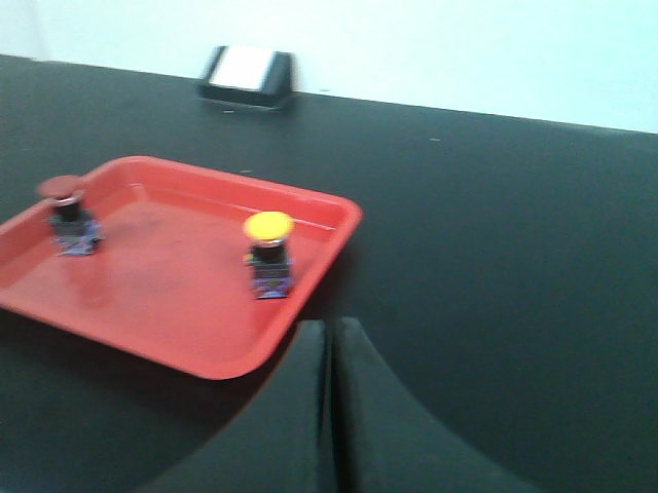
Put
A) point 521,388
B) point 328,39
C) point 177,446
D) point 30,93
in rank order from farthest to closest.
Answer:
point 30,93 → point 328,39 → point 521,388 → point 177,446

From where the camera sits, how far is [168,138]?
2.527 feet

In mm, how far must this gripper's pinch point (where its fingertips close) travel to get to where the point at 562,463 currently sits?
301

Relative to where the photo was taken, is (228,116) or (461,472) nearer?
(461,472)

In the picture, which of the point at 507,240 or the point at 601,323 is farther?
the point at 507,240

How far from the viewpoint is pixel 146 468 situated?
342mm

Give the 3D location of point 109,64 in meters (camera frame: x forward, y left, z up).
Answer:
(1.047, 0.444, 0.339)

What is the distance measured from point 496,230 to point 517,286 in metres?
0.09

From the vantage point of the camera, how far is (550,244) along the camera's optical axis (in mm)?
545

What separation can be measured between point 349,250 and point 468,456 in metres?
0.47

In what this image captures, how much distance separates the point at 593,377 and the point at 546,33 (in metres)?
0.54

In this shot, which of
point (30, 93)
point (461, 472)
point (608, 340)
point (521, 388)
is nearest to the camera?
point (461, 472)

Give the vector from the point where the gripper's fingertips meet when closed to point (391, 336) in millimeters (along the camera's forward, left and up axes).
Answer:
(316, -54, -61)

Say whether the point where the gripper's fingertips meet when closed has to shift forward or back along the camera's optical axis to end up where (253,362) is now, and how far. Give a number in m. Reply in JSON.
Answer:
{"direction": "forward", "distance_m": 0.253}

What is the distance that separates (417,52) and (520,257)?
17.19 inches

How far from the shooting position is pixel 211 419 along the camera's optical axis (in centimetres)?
37.2

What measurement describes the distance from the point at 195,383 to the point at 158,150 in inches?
17.23

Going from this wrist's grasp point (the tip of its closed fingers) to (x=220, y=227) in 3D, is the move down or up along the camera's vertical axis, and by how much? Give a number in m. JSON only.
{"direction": "up", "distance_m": 0.033}

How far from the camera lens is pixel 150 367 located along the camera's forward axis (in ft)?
1.35

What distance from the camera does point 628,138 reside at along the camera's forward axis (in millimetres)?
759

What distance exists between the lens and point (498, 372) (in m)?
0.41

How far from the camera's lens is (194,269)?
50.8cm

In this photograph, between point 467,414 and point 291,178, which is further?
point 291,178

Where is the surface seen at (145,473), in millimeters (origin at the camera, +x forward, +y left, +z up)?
(339, 120, -161)

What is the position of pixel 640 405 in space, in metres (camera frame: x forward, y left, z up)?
(0.381, -0.231, -0.130)

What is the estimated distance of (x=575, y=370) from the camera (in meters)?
0.41

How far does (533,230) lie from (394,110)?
370 mm
